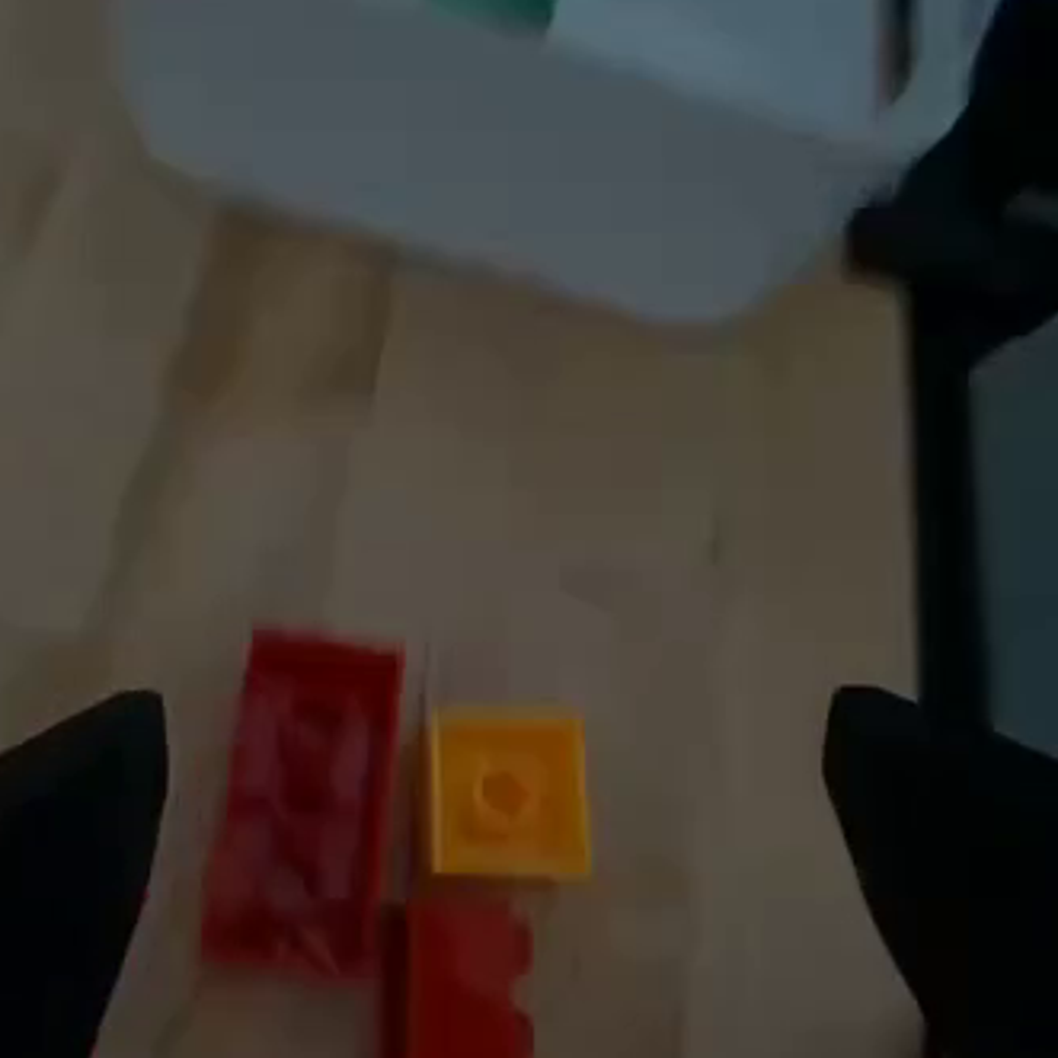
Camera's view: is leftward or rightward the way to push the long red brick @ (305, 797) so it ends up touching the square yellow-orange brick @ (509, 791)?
rightward
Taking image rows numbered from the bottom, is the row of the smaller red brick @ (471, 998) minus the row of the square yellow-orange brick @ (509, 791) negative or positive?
negative
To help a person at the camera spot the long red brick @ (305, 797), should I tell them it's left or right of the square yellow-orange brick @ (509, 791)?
left
